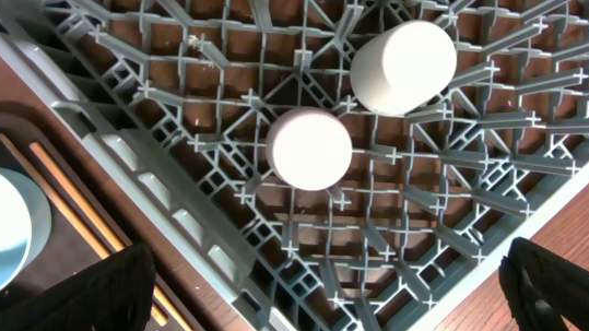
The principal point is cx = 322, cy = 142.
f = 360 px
**Question:** How far is the white cup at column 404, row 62 from the fingertips along the camera's axes (x right, y down, z forward)? Express x, y, z in millimetres as the signed offset from the fingertips to it.
**Answer:** (60, -93, 163)

